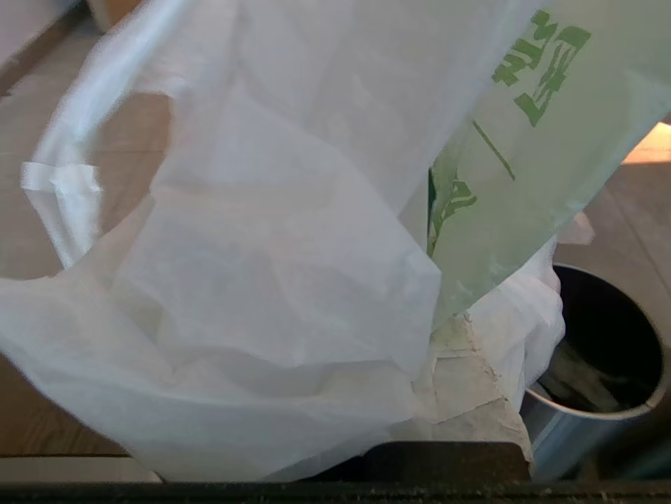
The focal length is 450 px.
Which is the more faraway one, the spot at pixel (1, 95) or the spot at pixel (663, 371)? The spot at pixel (1, 95)
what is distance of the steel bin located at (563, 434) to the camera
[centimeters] 46.7 centimeters
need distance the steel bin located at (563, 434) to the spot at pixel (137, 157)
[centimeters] 120.4 centimeters
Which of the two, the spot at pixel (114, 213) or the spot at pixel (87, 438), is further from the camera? The spot at pixel (114, 213)
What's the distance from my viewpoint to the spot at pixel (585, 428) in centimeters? 46.7 centimeters
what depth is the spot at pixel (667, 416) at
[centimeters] 51.4 centimeters
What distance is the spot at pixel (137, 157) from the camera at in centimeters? 125.6 centimeters
